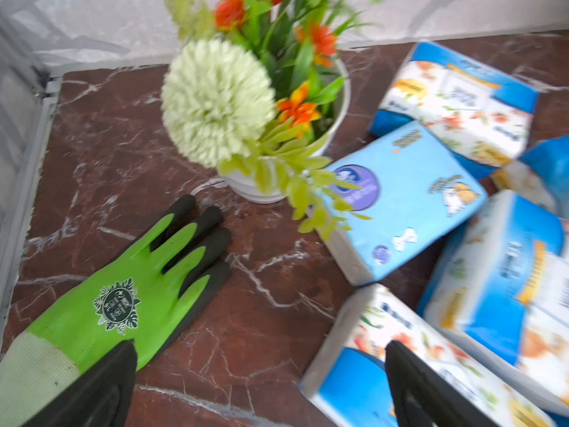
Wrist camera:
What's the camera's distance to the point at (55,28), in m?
The camera is 0.311 metres from the point at (55,28).

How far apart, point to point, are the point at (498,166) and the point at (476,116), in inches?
approx 2.1 inches

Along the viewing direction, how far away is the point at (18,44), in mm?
I'd say 307 millimetres.

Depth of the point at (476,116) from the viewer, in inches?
Close to 10.1 inches.

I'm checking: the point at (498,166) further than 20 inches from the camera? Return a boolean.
False

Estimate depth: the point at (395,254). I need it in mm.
The camera is 216 millimetres from the point at (395,254).

